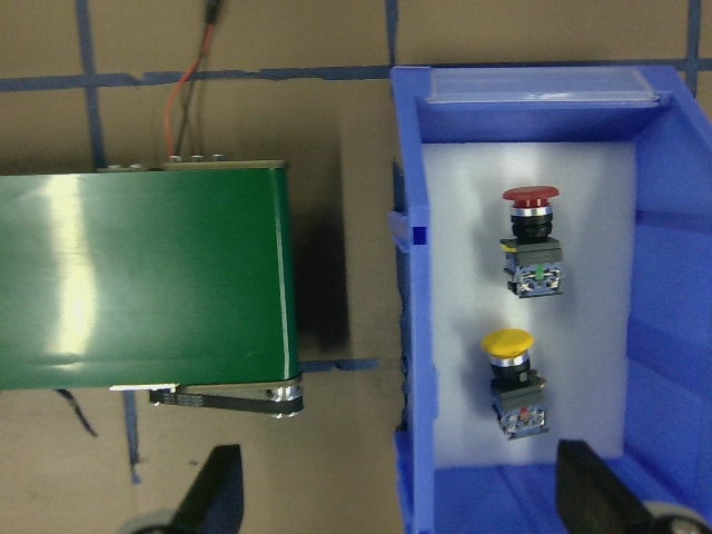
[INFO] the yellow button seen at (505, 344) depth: 15.0 inches
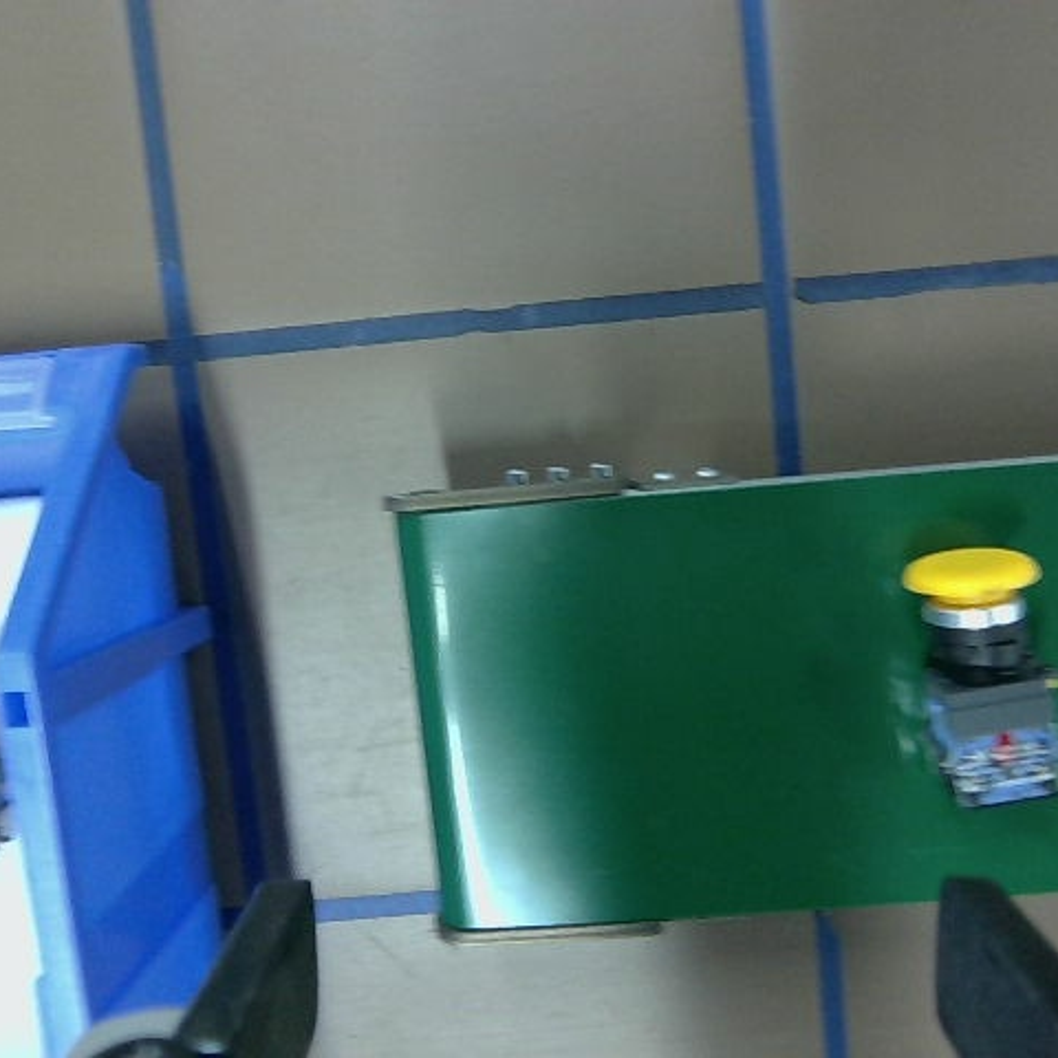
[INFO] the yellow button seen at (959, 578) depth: 13.1 inches
